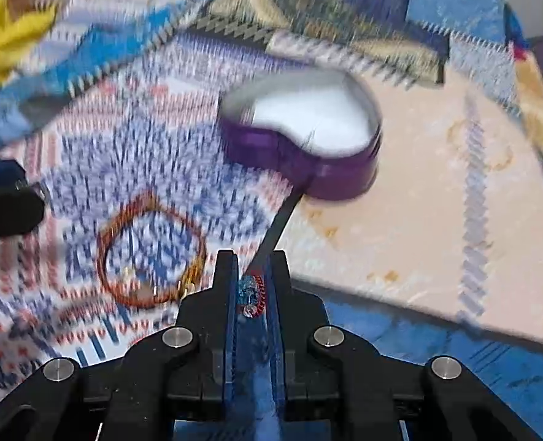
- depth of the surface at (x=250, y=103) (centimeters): 24
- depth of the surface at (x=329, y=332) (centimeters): 8
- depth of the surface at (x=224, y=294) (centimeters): 10
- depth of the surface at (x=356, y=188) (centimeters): 21
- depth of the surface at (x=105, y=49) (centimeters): 29
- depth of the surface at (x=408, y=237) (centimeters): 19
